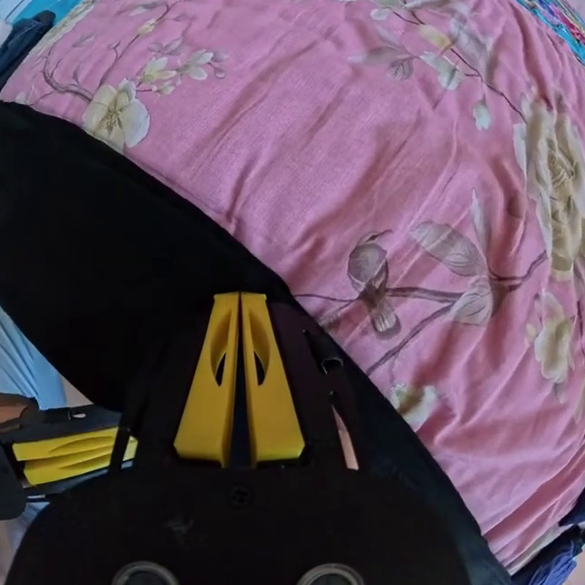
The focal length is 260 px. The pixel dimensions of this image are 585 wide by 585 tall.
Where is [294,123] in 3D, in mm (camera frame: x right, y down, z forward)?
(6, -116, 156)

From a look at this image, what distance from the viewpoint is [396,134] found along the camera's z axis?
156mm

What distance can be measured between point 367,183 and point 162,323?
16.4cm

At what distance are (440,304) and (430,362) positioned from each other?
0.120 feet

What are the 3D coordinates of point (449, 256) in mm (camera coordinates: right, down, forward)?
(103, -23, 152)

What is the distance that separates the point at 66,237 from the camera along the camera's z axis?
0.153 meters

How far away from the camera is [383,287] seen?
154 mm

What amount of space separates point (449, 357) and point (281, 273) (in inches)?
4.87

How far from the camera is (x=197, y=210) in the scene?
156 millimetres

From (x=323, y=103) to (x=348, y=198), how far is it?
0.249 ft

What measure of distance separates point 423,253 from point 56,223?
0.926ft

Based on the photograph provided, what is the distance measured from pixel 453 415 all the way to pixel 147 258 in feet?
0.784

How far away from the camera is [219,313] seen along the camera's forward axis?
0.101 m

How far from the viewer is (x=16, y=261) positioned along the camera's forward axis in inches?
6.03

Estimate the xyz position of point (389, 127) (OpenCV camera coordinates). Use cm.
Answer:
(7.4, -11.5, 15.7)

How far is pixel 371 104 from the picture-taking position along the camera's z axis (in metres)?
0.157

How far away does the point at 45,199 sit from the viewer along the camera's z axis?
0.490ft

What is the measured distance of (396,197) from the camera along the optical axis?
15.4 cm
